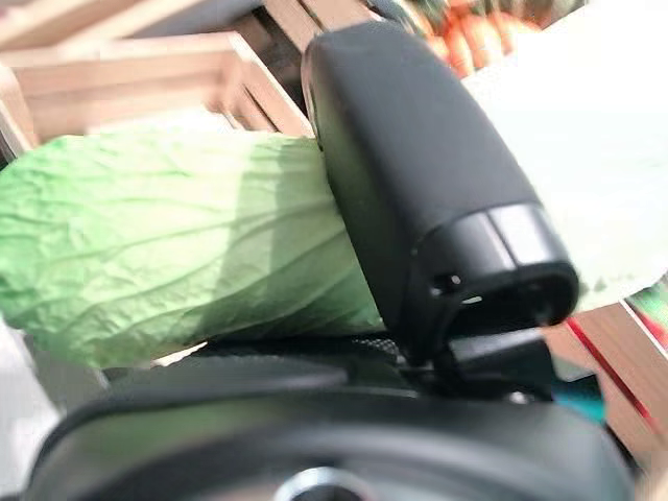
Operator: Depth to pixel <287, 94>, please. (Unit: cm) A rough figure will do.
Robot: 58 cm.
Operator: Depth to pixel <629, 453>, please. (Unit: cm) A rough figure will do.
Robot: 43 cm.
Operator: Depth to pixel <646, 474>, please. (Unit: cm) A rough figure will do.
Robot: 41 cm.
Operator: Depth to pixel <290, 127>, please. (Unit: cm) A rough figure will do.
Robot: 56 cm.
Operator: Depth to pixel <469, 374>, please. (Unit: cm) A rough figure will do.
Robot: 6 cm.
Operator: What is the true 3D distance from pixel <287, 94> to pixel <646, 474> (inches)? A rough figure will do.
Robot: 31 in.
